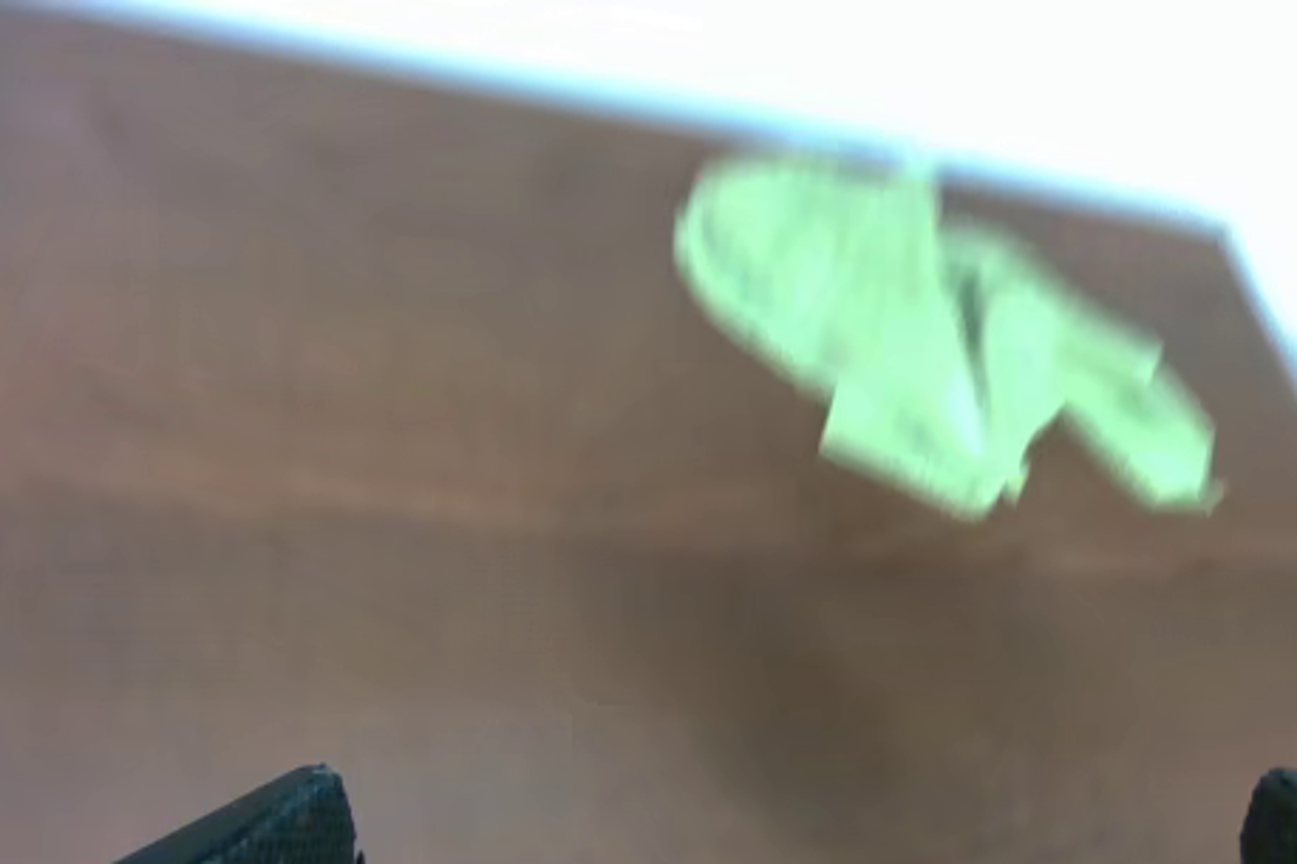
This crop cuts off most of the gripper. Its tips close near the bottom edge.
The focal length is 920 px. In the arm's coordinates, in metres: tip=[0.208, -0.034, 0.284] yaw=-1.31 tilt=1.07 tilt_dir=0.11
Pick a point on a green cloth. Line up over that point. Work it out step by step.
Green cloth: pixel (921, 327)
Going straight down, the gripper lands: below the picture
Error right in the picture ≈ 0.139 m
Error up in the picture ≈ 0.354 m
Picture right, in the arm's axes = (cos(yaw), sin(yaw)) = (cos(-1.31), sin(-1.31)) = (0.258, -0.966)
Picture up, in the arm's axes = (-sin(yaw), cos(yaw)) = (0.966, 0.258)
Move = error right × picture right + error up × picture up = 0.139 × (0.258, -0.966) + 0.354 × (0.966, 0.258) = (0.378, -0.043) m
Goal = tip + move = (0.208, -0.034) + (0.378, -0.043) = (0.586, -0.077) m
Distance to move = √(0.378² + (-0.043)²) = 0.380 m
Already lined up (within 0.02 m)? 0.380 ≥ 0.02, so no
